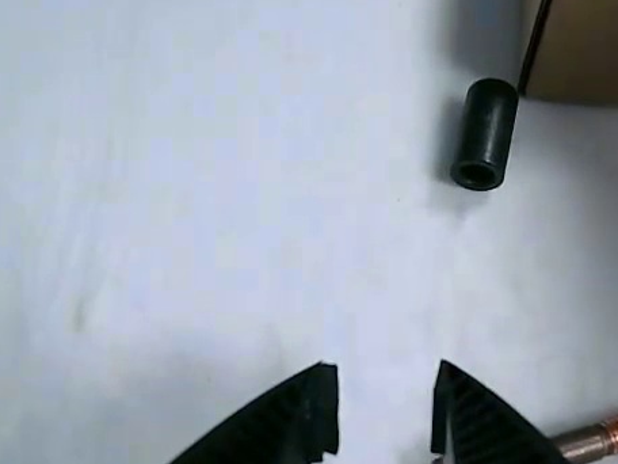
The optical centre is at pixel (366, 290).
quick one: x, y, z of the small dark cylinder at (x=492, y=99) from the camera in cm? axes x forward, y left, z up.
[20.3, -4.1, 6.3]

